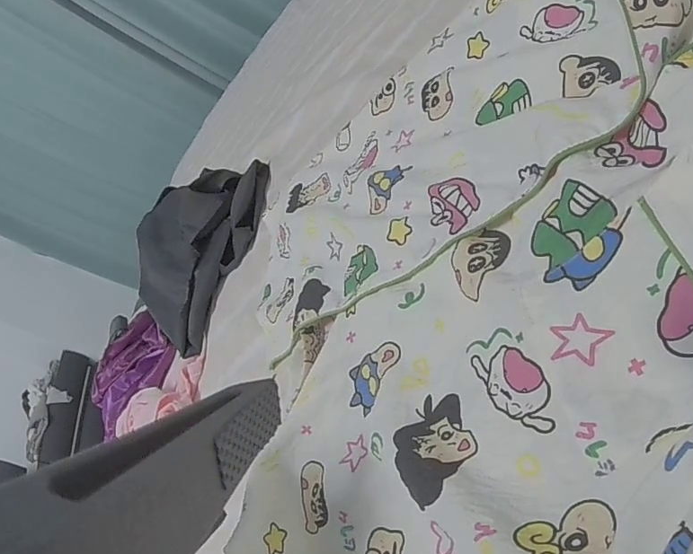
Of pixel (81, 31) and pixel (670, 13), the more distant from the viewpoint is pixel (81, 31).
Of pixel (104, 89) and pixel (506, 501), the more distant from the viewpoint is pixel (104, 89).
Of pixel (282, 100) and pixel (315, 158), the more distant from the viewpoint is pixel (282, 100).
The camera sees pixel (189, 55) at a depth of 164.9 cm.
